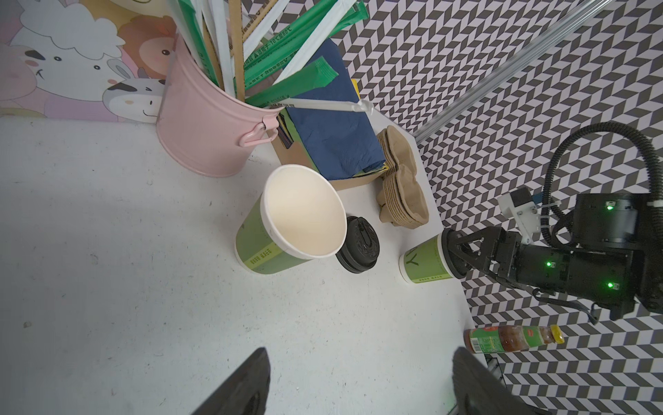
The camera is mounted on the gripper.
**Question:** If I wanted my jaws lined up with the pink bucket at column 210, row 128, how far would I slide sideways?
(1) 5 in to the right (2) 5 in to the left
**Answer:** (2) 5 in to the left

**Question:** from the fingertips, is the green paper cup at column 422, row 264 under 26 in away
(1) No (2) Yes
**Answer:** (2) Yes

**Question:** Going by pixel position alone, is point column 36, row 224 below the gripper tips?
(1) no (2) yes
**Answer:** (1) no

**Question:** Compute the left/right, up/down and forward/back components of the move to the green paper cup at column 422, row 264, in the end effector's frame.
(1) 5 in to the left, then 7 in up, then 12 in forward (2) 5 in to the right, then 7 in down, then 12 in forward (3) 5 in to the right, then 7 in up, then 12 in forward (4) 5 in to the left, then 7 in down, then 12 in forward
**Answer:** (2) 5 in to the right, then 7 in down, then 12 in forward

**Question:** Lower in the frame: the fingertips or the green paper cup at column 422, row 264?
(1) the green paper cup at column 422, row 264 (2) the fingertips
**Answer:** (2) the fingertips

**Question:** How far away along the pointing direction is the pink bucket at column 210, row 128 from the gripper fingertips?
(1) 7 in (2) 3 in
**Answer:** (1) 7 in

